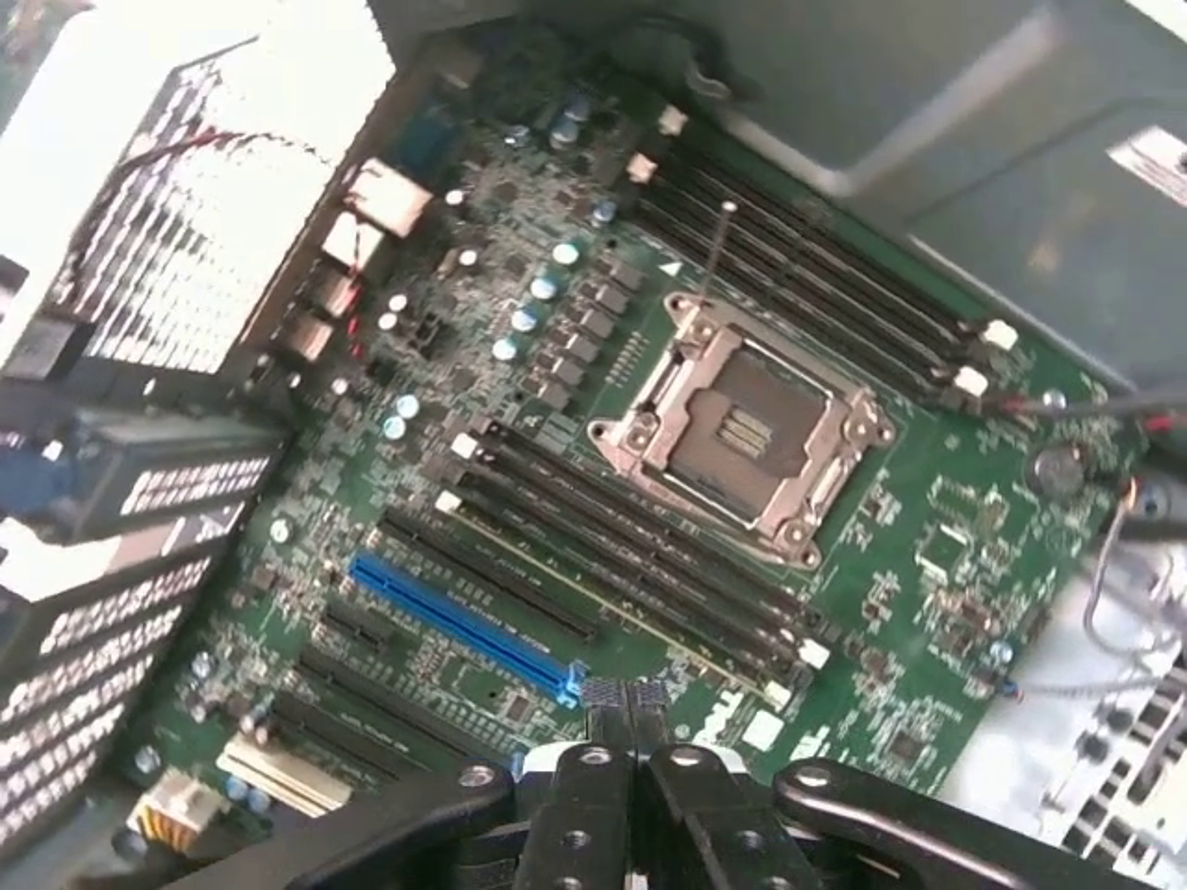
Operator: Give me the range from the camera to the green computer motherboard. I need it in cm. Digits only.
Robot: 27.5
